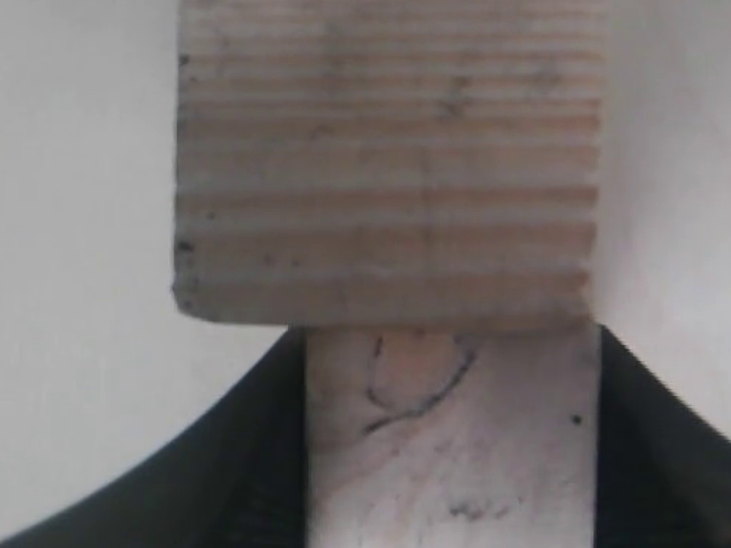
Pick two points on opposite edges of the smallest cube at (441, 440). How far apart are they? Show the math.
Real span ≈ 3.8 cm
Edge pixels: (307, 440), (595, 440)
Span in pixels = 595 - 307 = 288 px
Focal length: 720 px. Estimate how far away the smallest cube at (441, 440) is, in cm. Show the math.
Depth = focal length × real span / span in pixels = 720 × 3.8 / 288 = 9.5 cm
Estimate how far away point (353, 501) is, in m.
0.096
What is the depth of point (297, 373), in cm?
9.6
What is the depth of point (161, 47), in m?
0.133
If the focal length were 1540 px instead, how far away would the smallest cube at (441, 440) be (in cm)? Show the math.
Depth = focal length × real span / span in pixels = 1540 × 3.8 / 288 = 20.3 cm
